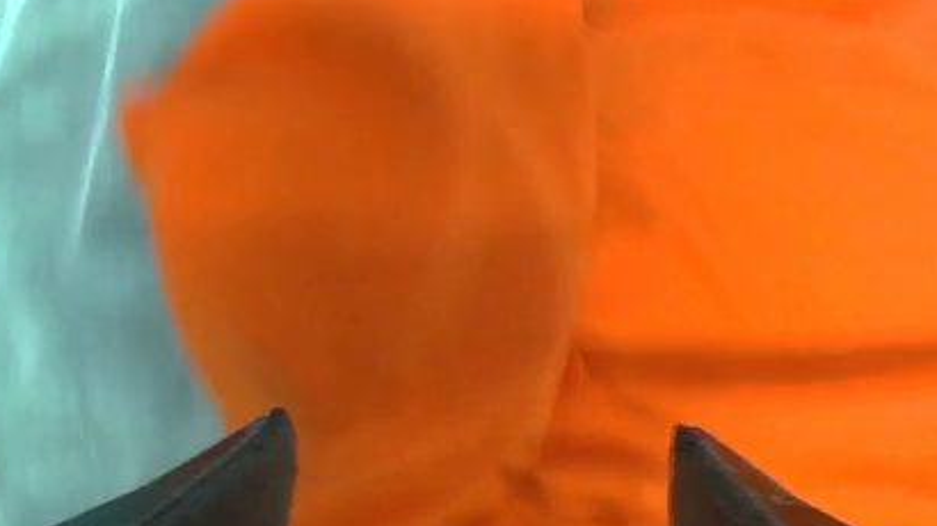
<question>Along the approach direction, how far must the gripper still advance to reach the orange cloth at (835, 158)?</question>
<answer>0.146 metres</answer>
<question>Does the orange cloth lie left or right of the jaws?</question>
<answer>right</answer>
